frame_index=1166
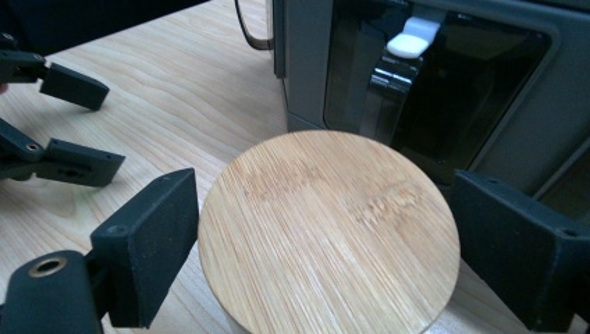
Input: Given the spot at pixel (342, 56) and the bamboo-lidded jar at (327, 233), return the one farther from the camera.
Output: The spot at pixel (342, 56).
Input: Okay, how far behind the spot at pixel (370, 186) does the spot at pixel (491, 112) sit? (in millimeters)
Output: 31 mm.
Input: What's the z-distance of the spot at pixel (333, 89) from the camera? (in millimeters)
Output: 148 mm.
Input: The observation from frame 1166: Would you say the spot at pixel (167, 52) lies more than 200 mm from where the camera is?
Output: Yes.
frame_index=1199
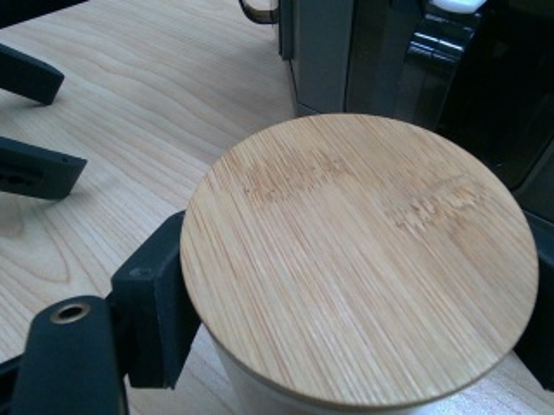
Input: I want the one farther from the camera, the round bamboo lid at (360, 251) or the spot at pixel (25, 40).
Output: The spot at pixel (25, 40).
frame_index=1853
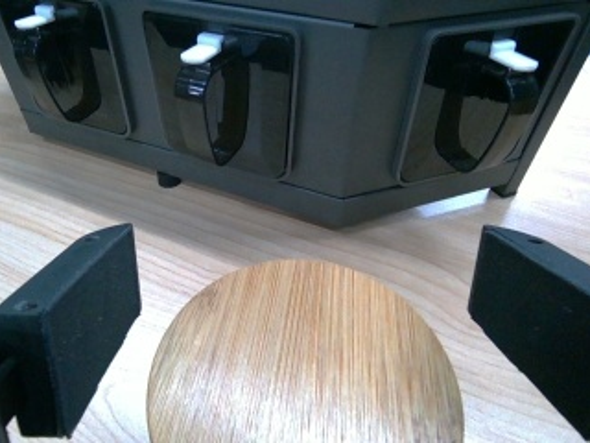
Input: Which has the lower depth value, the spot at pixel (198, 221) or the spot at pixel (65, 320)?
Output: The spot at pixel (65, 320).
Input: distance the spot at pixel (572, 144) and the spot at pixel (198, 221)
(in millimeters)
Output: 279 mm.
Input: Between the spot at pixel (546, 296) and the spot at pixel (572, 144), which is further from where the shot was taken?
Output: The spot at pixel (572, 144).
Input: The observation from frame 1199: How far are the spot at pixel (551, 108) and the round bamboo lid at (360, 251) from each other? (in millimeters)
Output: 88 mm.
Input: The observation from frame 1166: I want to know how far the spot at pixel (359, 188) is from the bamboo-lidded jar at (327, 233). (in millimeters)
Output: 16 mm.
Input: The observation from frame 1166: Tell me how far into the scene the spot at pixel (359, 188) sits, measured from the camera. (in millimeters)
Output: 78 mm.
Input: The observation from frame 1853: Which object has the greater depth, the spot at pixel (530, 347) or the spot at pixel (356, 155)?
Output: The spot at pixel (356, 155).
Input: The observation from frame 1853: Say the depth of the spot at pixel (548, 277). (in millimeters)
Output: 77 mm.
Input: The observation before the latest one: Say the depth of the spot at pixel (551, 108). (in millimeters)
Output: 103 mm.
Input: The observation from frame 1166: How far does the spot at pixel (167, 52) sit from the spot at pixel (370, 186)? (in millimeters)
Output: 293 mm.
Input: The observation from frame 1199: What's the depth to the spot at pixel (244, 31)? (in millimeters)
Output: 293 mm.
